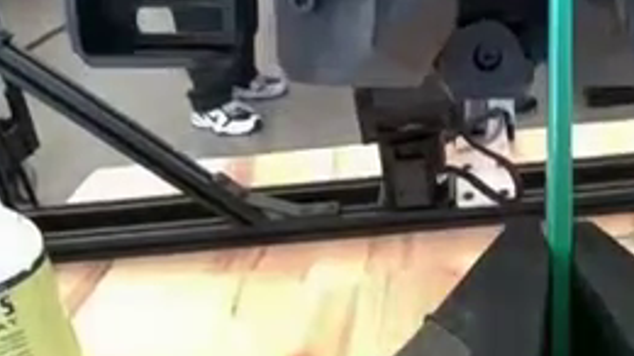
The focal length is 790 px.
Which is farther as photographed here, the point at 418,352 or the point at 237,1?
the point at 237,1

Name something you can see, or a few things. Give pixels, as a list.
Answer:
- slim green utensil [557, 74]

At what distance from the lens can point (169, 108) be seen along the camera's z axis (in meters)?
3.205

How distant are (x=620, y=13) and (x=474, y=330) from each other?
0.293 feet

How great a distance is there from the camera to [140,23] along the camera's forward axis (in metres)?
0.184

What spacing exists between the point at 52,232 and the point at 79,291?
0.102 meters

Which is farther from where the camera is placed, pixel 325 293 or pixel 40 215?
pixel 40 215

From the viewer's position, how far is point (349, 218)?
673mm

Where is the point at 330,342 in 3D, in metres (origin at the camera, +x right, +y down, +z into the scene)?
(0.012, 0.111, 0.557)

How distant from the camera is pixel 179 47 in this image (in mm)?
180

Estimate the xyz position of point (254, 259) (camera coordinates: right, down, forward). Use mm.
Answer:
(-46, 65, 673)

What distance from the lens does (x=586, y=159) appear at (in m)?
0.685

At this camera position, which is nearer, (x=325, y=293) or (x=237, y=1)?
(x=237, y=1)

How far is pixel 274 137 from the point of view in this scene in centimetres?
275.7

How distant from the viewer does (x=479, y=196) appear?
653 millimetres

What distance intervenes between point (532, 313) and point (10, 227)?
46.9 cm

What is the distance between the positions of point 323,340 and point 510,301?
495 millimetres

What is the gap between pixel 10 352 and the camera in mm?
504
